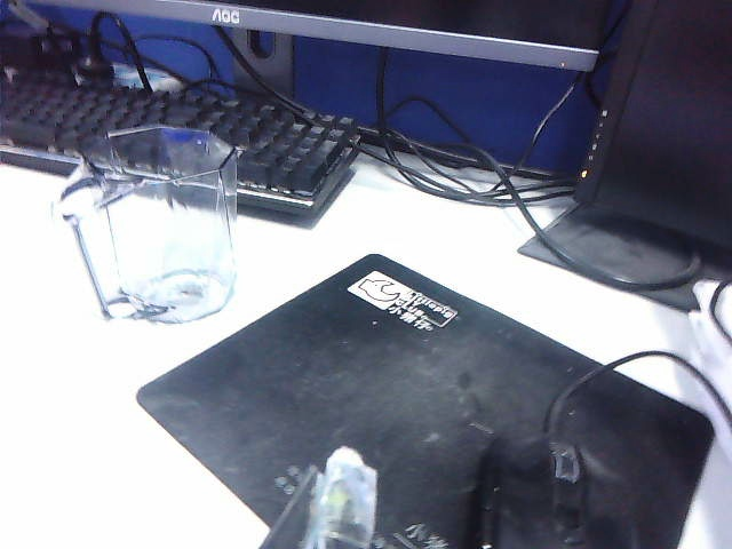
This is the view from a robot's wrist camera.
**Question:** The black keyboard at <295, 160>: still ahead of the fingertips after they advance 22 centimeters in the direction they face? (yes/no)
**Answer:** yes

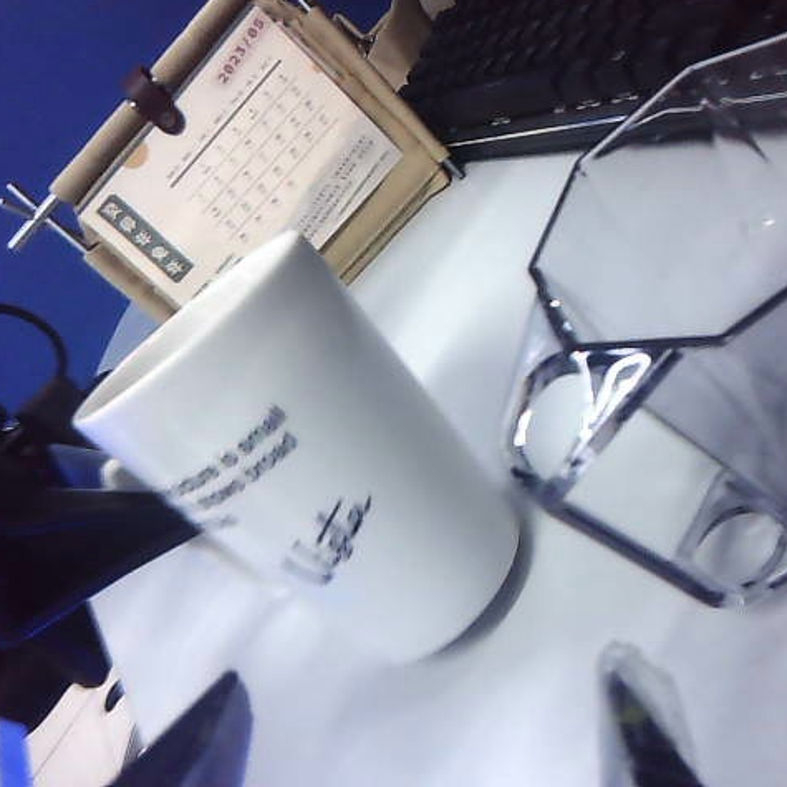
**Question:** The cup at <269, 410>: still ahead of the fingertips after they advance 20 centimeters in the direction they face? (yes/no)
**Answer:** no

